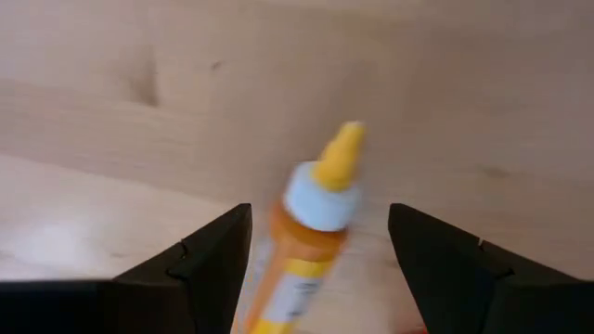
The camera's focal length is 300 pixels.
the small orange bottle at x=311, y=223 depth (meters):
0.11
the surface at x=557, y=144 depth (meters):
0.11
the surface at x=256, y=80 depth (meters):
0.12
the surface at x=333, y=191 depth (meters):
0.11
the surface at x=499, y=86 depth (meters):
0.10
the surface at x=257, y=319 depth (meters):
0.15
